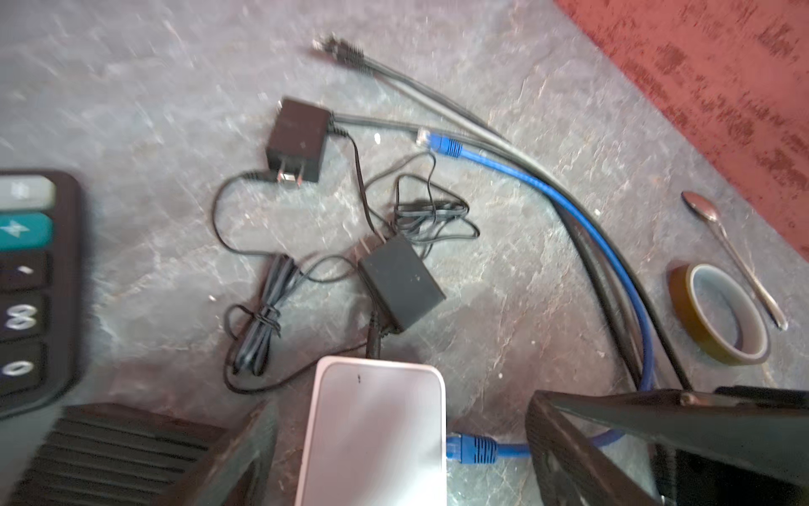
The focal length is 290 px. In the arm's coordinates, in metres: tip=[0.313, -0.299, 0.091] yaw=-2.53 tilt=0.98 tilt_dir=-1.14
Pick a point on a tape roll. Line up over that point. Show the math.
Tape roll: at (737, 355)
Where the gripper would land: (369, 415)
Gap right in the image ≈ 0.321 m
Gap up in the image ≈ 0.040 m
Image right, in the arm's axes = (cos(yaw), sin(yaw)) = (cos(-2.53), sin(-2.53)) = (-0.819, -0.574)
Image up, in the arm's axes = (-sin(yaw), cos(yaw)) = (0.574, -0.819)
Move = gap right · image right + gap up · image up = 0.321 · (-0.819, -0.574) + 0.040 · (0.574, -0.819) = (-0.240, -0.217) m
Target = tip + move = (0.313, -0.299) + (-0.240, -0.217) = (0.073, -0.516) m
Length of the move = √((-0.240)² + (-0.217)²) = 0.324 m
Lined up before moving (within 0.02 m)? 0.324 ≥ 0.02, so no
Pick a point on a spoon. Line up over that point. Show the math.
Spoon: at (697, 203)
Where the gripper would land: (369, 415)
Gap right in the image ≈ 0.392 m
Gap up in the image ≈ 0.207 m
Image right, in the arm's axes = (cos(yaw), sin(yaw)) = (cos(-2.53), sin(-2.53)) = (-0.819, -0.574)
Image up, in the arm's axes = (-sin(yaw), cos(yaw)) = (0.574, -0.819)
Move = gap right · image right + gap up · image up = 0.392 · (-0.819, -0.574) + 0.207 · (0.574, -0.819) = (-0.202, -0.395) m
Target = tip + move = (0.313, -0.299) + (-0.202, -0.395) = (0.111, -0.694) m
Length of the move = √((-0.202)² + (-0.395)²) = 0.444 m
Lined up before moving (within 0.02 m)? 0.444 ≥ 0.02, so no
